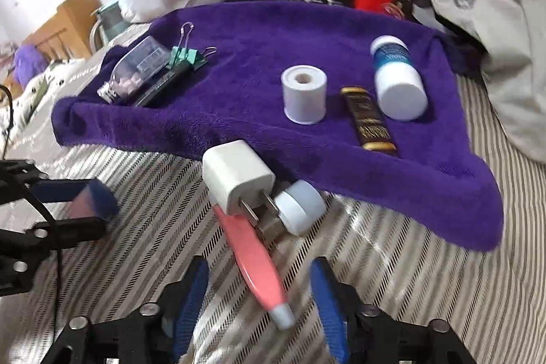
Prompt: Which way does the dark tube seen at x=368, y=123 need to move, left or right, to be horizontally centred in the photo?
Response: left

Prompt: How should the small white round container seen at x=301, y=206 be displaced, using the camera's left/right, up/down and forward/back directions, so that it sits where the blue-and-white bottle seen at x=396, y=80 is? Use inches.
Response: right 3 inches; up 3 inches; forward 0 inches

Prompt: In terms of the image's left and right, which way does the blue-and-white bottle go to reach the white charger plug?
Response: left

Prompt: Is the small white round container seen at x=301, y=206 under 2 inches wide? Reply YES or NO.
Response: YES

